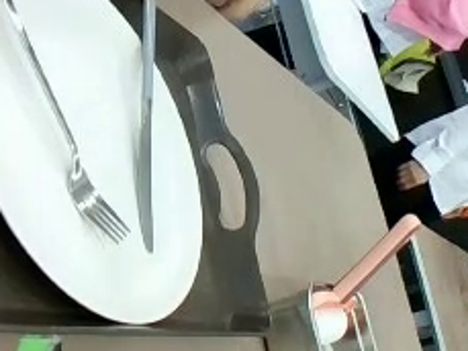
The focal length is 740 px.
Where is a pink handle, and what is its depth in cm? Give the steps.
Pixel: (407, 227)
Edge pixels: (335, 301), (415, 216)
Size in the image = sqrt((415 - 335)**2 + (301 - 216)**2) = 117 px
Real size ~ 11.1 cm
Depth = focal length * real size / size in the image = 740 * 11.1 / 117 = 70.2 cm
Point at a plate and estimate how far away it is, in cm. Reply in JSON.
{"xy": [84, 41], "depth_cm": 51.3}
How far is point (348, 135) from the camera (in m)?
1.268
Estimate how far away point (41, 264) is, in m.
0.375
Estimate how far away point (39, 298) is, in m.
0.394
